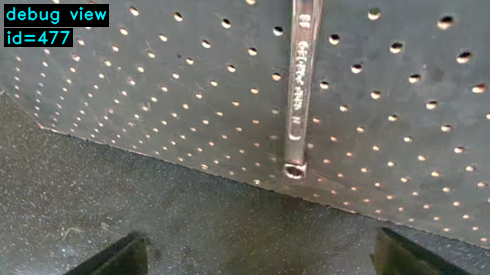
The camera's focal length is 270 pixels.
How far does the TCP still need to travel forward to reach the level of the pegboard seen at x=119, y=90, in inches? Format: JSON {"result_in": 4.9}
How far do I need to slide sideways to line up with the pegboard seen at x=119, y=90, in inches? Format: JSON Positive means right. {"right_in": -4.4}
